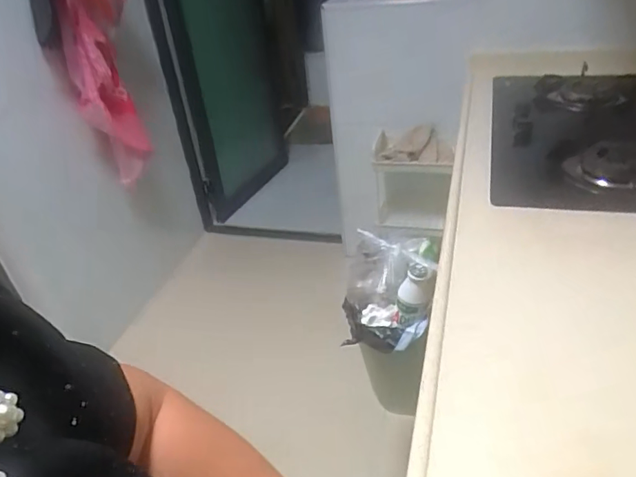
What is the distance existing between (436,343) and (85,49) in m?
1.597

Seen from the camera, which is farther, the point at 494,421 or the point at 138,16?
the point at 138,16

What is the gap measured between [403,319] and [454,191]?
0.302 metres

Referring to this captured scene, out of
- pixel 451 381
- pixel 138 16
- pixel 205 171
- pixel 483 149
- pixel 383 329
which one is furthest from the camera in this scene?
pixel 205 171

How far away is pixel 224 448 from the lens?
1.208 feet

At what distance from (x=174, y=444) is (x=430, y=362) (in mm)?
399

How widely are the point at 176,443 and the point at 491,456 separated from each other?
349mm

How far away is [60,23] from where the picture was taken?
1.501 m

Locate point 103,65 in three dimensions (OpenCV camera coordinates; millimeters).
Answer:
(-742, -601, 1772)

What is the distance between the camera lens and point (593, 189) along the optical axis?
3.531 feet

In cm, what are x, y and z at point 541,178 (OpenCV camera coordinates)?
(58.4, -15.8, 133.5)

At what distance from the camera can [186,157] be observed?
266.3cm

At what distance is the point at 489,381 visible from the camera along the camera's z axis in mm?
637

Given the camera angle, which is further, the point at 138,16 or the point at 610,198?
the point at 138,16

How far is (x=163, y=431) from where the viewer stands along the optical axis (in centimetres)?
36.7

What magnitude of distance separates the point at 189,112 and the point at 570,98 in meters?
1.606

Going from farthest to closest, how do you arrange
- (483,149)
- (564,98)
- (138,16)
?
(138,16) > (564,98) > (483,149)

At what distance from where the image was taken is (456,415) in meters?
0.596

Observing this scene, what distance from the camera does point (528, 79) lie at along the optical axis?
1914mm

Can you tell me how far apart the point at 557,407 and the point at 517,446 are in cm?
7.5

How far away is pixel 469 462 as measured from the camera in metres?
0.540

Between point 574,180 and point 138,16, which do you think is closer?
point 574,180

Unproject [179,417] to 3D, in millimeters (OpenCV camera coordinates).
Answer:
(-102, 131, 375)
